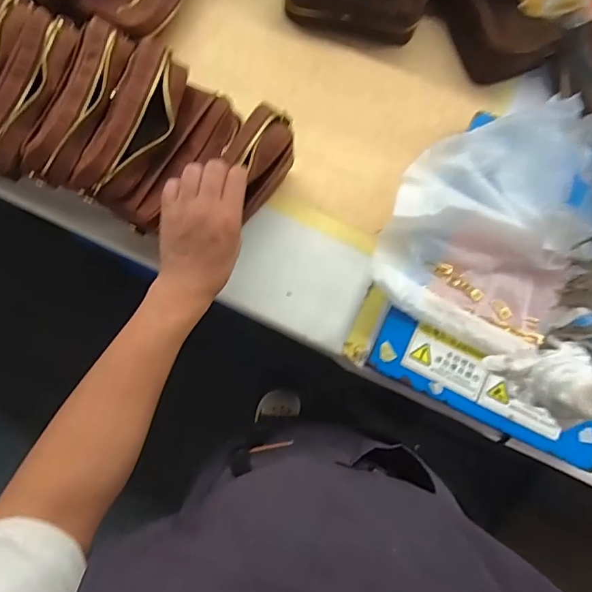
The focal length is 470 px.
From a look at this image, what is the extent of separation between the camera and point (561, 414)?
35.2 cm

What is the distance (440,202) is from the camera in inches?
20.71

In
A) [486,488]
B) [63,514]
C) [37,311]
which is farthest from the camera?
[37,311]

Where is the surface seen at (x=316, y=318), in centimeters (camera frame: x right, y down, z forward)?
(2.5, 2.7, 58.5)

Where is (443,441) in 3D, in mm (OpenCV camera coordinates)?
(345, 339, 1140)

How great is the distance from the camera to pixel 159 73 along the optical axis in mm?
520

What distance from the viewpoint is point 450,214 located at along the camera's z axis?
0.525 m

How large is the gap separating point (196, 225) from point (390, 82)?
14.86 inches

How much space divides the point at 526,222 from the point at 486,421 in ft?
0.726

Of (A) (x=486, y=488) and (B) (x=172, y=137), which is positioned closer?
(B) (x=172, y=137)

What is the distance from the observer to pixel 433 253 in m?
0.558

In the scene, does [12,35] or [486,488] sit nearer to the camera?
[12,35]

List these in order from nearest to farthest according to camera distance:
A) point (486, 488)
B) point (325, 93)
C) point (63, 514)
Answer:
point (63, 514)
point (325, 93)
point (486, 488)

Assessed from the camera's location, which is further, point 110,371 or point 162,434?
point 162,434

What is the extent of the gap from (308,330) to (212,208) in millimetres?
218

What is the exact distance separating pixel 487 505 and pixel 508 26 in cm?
96.2

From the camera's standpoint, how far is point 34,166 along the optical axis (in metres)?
0.505

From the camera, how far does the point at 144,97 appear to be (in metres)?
0.510

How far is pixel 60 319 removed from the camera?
5.536 ft

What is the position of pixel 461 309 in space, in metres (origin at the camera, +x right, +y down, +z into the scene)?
(0.185, 0.014, 0.539)

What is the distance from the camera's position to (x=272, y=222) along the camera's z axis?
0.586 metres

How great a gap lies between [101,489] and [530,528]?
0.959m

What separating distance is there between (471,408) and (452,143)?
1.016ft
